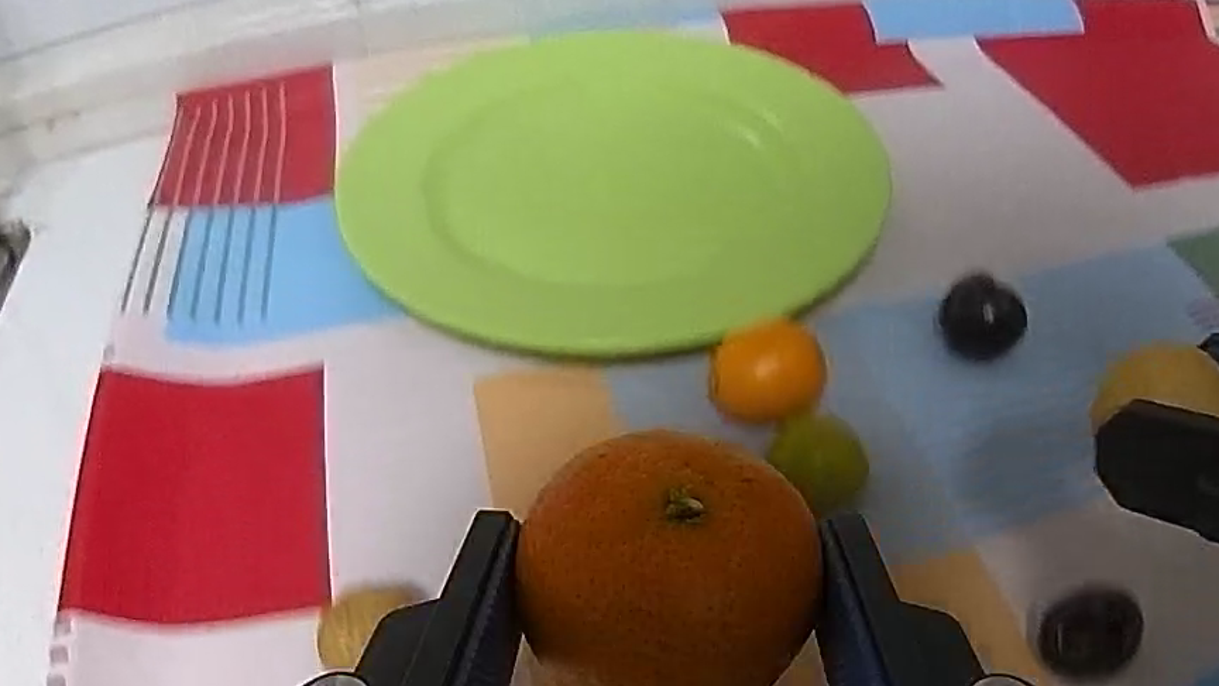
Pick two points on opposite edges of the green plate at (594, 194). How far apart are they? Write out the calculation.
Real span ~ 21.0 cm
Edge pixels: (335, 194), (889, 194)
Apparent span = 889 - 335 = 554 px
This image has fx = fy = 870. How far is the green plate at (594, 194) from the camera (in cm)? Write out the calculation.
Depth = focal length * real span / apparent span = 870 * 21.0 / 554 = 33.0 cm
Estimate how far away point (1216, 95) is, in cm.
44.0
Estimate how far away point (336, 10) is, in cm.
39.3
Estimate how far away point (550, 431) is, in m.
0.257
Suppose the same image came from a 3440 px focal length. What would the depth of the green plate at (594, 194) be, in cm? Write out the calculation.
Depth = focal length * real span / apparent span = 3440 * 21.0 / 554 = 130.4 cm
